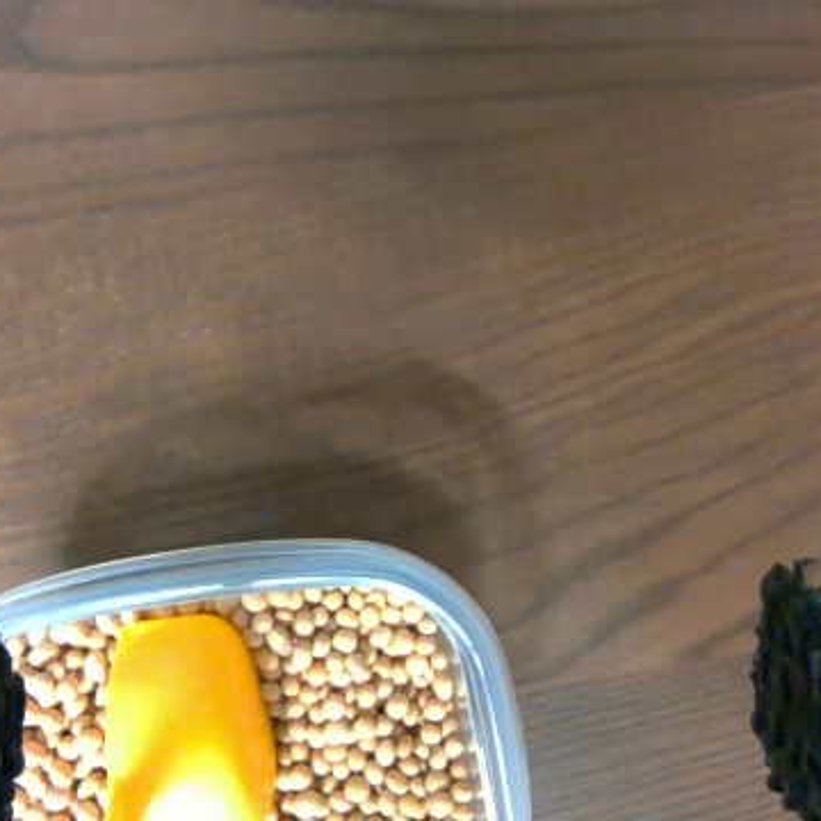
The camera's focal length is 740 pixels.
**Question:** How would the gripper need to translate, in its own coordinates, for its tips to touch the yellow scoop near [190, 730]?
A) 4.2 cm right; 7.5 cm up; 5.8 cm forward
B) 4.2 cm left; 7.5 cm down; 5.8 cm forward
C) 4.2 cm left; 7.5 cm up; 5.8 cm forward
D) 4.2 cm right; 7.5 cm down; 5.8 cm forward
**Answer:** B

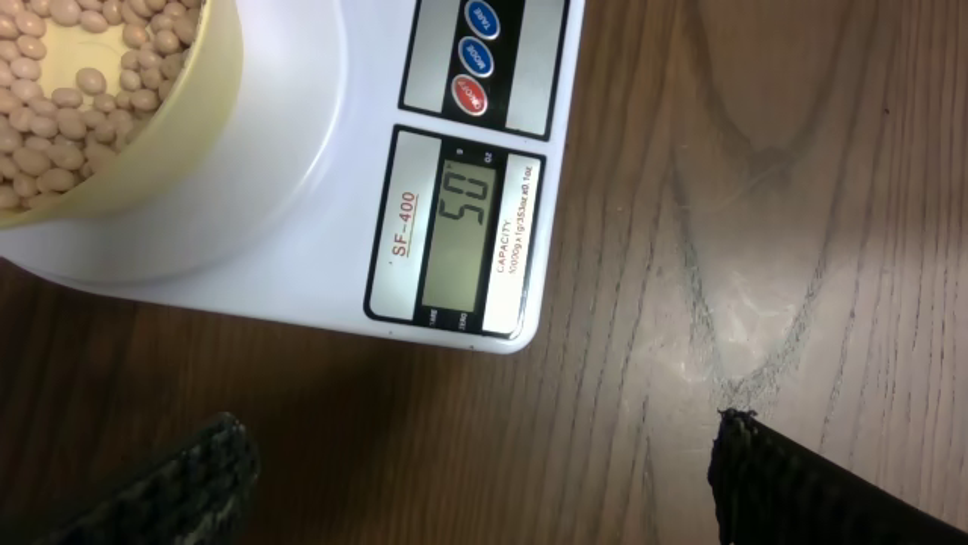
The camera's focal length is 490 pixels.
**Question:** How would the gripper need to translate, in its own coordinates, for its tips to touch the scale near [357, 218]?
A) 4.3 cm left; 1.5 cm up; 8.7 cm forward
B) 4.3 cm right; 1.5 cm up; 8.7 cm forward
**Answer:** A

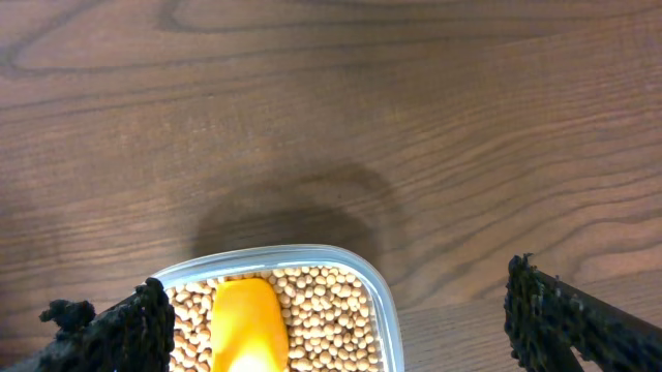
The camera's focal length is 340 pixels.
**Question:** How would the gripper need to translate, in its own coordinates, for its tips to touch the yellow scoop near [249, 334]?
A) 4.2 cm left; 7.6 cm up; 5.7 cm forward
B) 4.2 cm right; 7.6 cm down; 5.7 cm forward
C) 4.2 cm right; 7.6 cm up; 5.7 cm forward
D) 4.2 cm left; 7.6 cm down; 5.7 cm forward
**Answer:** D

